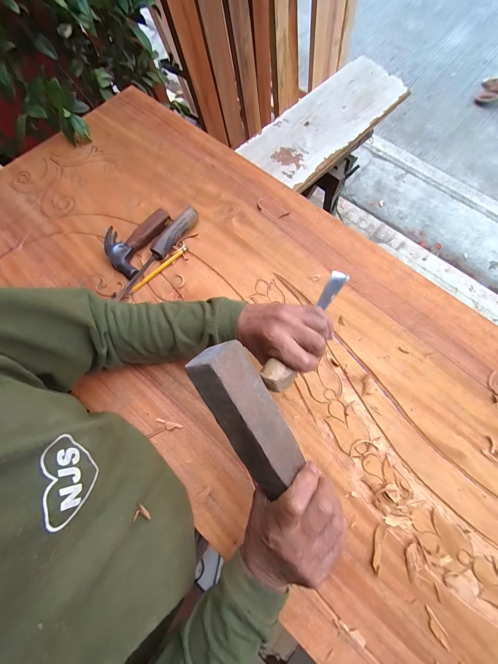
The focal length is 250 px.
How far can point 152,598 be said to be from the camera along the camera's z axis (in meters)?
0.26

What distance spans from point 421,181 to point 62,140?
7.060ft

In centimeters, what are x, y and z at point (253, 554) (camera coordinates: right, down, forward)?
(0.5, 24.2, 27.0)

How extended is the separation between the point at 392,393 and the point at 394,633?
0.31 metres

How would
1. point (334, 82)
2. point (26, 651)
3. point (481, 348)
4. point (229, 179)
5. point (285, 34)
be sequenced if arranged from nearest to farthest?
point (26, 651) < point (481, 348) < point (229, 179) < point (334, 82) < point (285, 34)

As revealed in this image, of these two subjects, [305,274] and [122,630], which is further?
[305,274]

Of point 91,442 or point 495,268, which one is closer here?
point 91,442

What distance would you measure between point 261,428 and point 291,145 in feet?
2.24

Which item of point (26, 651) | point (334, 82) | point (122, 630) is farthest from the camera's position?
point (334, 82)

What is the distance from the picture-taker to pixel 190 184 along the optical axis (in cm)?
55.2

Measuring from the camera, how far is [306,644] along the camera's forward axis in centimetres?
32.4

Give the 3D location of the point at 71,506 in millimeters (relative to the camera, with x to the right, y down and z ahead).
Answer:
(-150, 147, 210)

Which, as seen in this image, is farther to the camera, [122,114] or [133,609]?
[122,114]

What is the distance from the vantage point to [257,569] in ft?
0.88

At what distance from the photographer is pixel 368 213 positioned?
5.788 ft

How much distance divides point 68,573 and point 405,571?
0.41 metres

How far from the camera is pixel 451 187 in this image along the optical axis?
1791mm

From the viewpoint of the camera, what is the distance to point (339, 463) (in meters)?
0.39

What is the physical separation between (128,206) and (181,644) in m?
0.69

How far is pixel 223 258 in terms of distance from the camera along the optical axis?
19.84 inches

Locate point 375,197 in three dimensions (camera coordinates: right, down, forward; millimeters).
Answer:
(938, -992, 1832)

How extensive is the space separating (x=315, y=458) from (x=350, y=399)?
0.368ft

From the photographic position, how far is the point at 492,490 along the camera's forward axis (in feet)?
1.23
